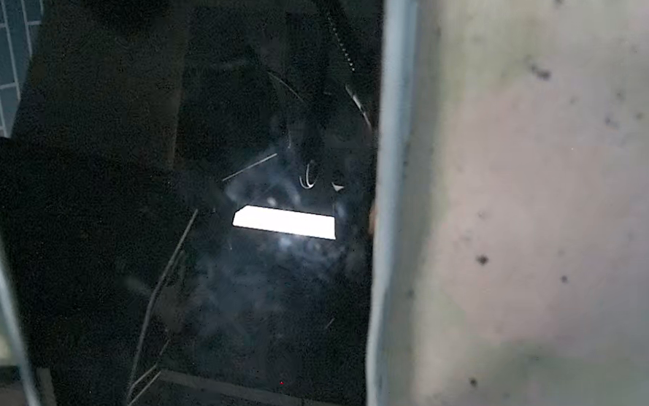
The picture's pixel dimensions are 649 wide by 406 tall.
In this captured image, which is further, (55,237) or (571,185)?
(55,237)

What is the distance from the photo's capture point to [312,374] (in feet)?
0.31

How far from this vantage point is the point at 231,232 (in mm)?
90

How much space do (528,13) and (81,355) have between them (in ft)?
0.35

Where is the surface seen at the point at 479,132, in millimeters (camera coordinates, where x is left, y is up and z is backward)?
(-24, 10, -75)

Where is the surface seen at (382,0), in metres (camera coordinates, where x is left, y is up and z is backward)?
(-0.009, 0.027, -0.072)

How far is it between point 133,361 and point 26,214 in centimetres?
3.4

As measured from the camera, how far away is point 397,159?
0.257ft

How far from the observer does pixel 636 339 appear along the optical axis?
7.7cm

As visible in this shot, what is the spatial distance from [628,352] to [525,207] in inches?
1.16

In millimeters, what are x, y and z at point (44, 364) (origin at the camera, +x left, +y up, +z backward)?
(61, -34, -112)

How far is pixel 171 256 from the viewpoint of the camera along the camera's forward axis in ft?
0.31

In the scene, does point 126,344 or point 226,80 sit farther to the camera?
point 126,344

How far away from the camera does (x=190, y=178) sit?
0.294 ft

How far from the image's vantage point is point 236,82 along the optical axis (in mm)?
82

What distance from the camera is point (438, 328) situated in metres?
0.09

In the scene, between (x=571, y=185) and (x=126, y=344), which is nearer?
(x=571, y=185)

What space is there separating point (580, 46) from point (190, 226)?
0.07m

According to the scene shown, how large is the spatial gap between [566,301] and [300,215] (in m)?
0.05

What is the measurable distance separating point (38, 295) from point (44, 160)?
2.8 centimetres

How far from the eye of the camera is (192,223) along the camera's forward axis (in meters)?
0.09
